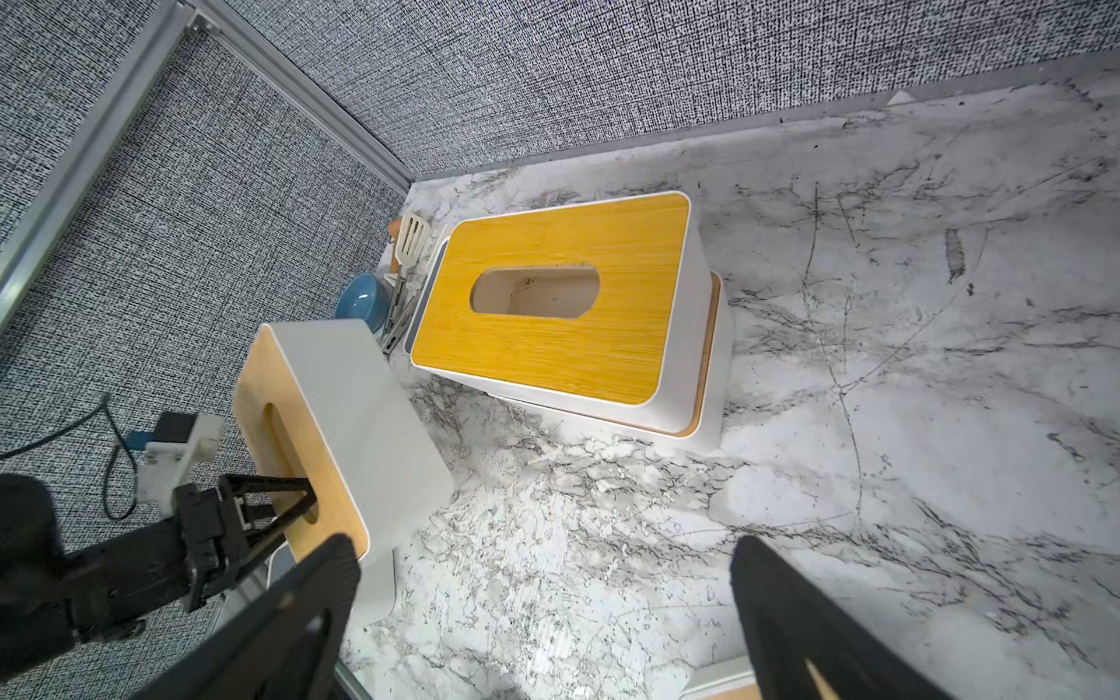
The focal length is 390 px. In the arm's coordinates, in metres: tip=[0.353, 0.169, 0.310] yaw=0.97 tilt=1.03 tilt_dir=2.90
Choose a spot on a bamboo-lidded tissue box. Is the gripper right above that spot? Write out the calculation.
Bamboo-lidded tissue box: at (566, 312)
Where the gripper would land: (729, 559)
Error right in the image: about -0.053 m
Error up in the image: about 0.142 m
Image right, in the arm's axes = (cos(yaw), sin(yaw)) = (cos(0.97), sin(0.97)) = (0.565, 0.825)
Image up, in the arm's axes = (-sin(yaw), cos(yaw)) = (-0.825, 0.565)
Move = error right * image right + error up * image up = -0.053 * (0.565, 0.825) + 0.142 * (-0.825, 0.565) = (-0.147, 0.037) m
Goal = tip + move = (0.353, 0.169) + (-0.147, 0.037) = (0.206, 0.206) m
Distance to move = sqrt((-0.147)^2 + 0.037^2) = 0.152 m
Lined up (within 0.02 m)? 0.152 >= 0.02, so no
